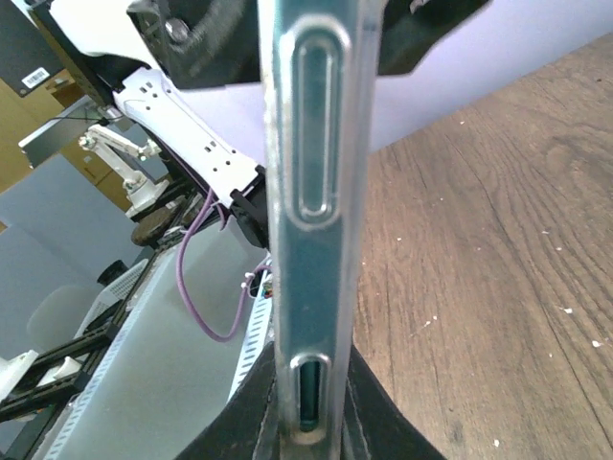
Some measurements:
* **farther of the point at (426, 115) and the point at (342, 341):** point at (426, 115)
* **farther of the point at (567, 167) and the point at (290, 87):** point at (567, 167)
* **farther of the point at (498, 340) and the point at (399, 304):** point at (399, 304)
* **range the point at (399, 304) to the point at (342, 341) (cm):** 36.1
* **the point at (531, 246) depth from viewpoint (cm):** 36.1
